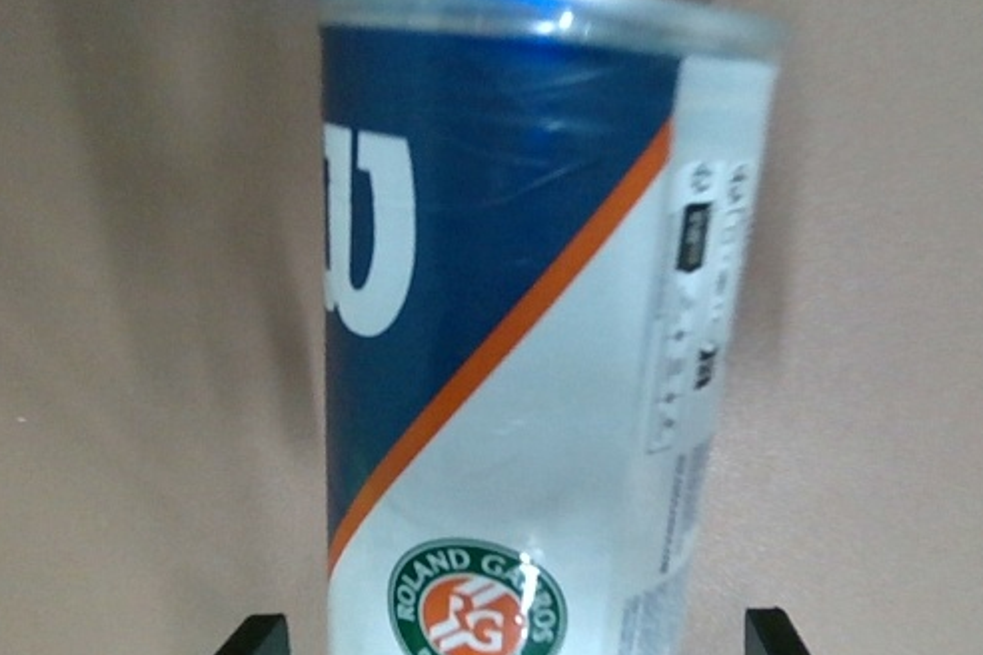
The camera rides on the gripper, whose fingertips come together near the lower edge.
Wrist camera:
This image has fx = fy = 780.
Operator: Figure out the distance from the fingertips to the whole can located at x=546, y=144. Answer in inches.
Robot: 4.1 in
